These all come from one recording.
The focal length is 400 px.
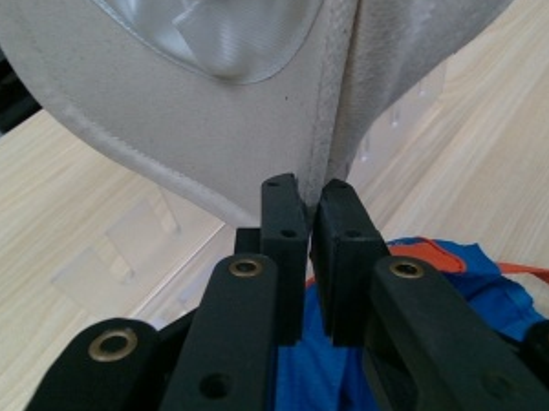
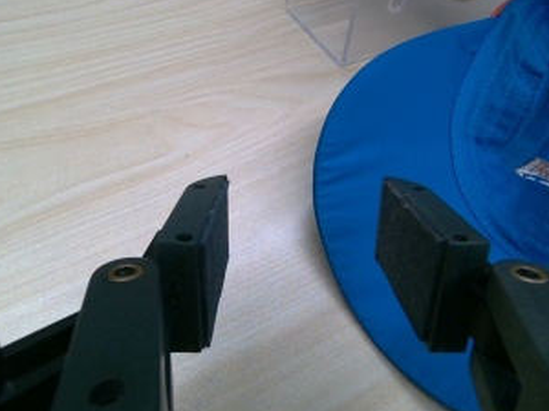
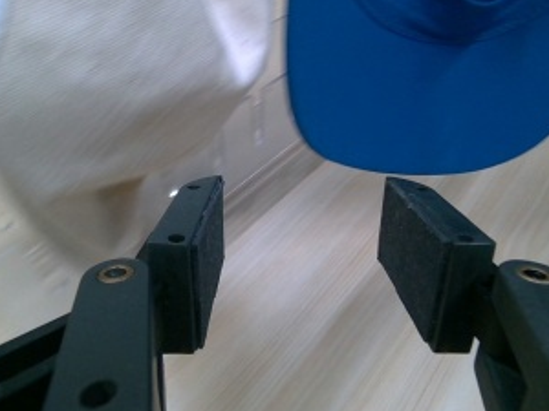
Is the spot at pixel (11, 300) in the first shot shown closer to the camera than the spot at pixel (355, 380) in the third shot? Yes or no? No.
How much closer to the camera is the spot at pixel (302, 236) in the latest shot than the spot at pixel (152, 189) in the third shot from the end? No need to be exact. 58 mm.
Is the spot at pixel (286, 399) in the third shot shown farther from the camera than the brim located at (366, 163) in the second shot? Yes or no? Yes.
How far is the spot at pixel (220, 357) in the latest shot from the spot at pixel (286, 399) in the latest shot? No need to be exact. 41 mm.
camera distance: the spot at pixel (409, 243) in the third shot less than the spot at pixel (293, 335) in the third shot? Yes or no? Yes.
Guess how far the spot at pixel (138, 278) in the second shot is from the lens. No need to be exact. 71 mm.
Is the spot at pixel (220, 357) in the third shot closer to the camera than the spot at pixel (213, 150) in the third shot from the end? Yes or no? No.
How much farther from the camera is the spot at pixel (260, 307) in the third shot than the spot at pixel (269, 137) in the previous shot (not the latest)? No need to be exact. 36 mm.
